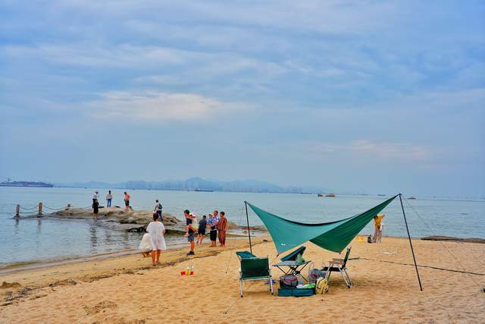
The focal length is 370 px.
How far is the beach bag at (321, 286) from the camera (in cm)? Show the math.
Endpoints: (321, 277), (321, 294)
True span ≈ 35.5 cm
Span in the image = 294 − 277 = 17 px
Depth = focal length × true span ÷ span in the image = 370 × 35.5 ÷ 17 = 772.6 cm
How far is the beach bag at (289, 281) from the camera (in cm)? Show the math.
Endpoints: (279, 281), (298, 281)
True span ≈ 41.2 cm
Span in the image = 298 − 279 = 19 px
Depth = focal length × true span ÷ span in the image = 370 × 41.2 ÷ 19 = 802.3 cm
